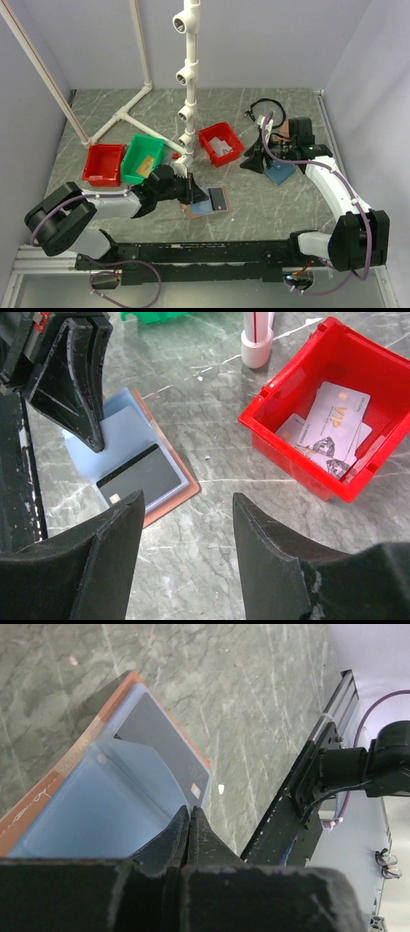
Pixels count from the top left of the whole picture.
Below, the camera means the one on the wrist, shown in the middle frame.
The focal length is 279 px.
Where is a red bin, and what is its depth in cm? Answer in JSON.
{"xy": [407, 389], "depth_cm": 29.0}
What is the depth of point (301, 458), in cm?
23.7
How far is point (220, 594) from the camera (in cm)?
29.1
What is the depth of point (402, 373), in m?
0.28
